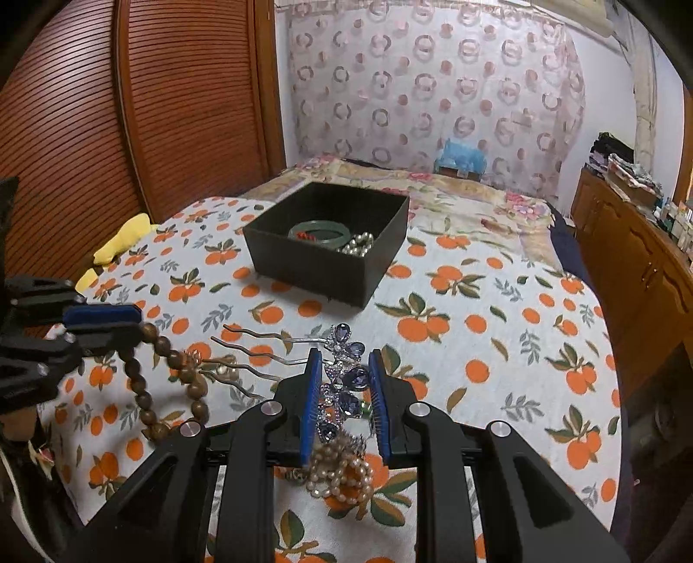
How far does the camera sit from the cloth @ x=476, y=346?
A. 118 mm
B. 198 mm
B
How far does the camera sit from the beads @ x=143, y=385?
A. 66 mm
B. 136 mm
B
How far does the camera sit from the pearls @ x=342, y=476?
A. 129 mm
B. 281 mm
A
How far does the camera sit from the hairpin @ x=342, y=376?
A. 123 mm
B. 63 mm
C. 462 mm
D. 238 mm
A
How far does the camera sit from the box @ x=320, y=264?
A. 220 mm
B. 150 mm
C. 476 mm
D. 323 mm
A
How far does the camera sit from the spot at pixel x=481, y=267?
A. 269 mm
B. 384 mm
A
